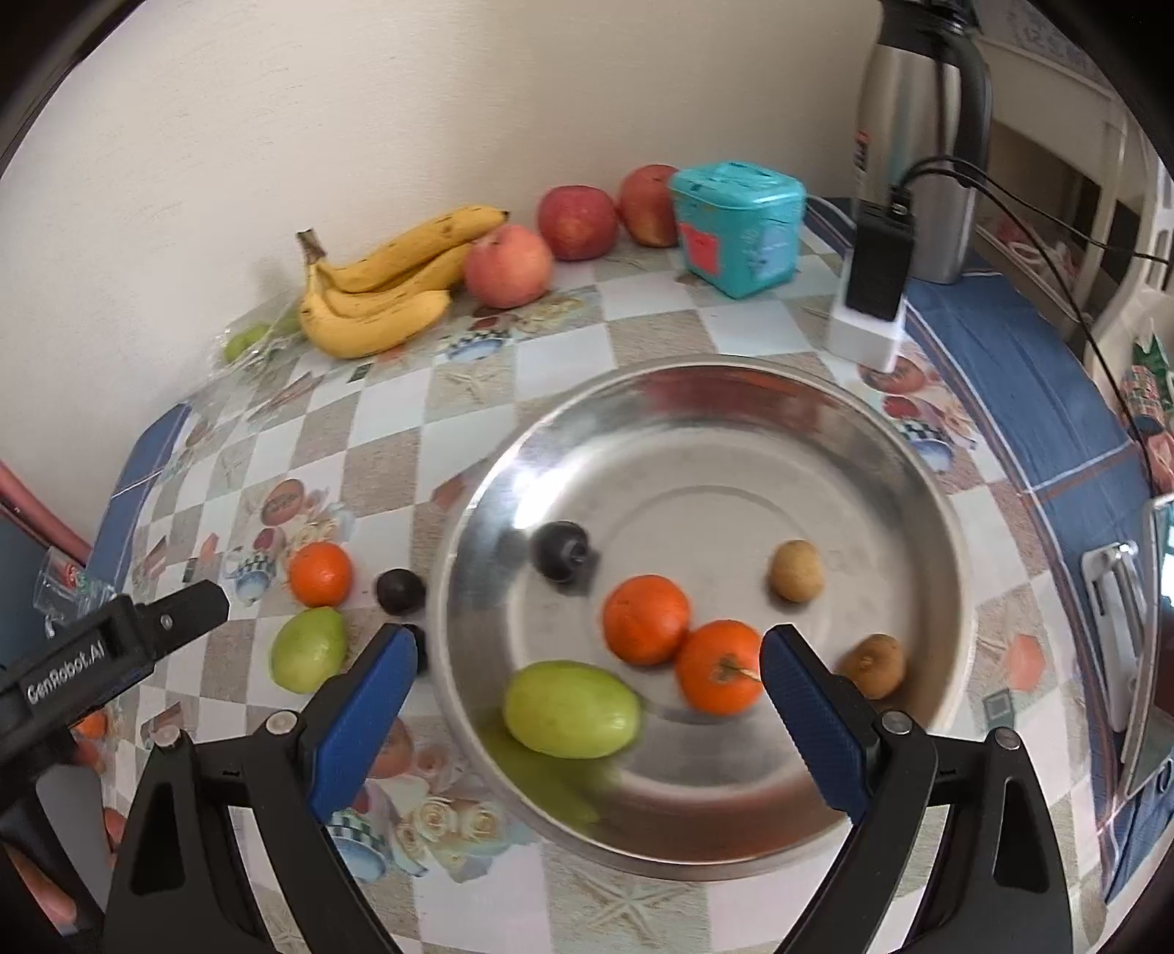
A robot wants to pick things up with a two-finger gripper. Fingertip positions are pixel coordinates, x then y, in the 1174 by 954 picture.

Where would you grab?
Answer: [[519, 583], [608, 527]]

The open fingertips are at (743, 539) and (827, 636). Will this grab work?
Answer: Yes

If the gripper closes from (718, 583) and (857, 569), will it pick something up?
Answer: Yes

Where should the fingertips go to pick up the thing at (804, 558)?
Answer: [[747, 588], [833, 572]]

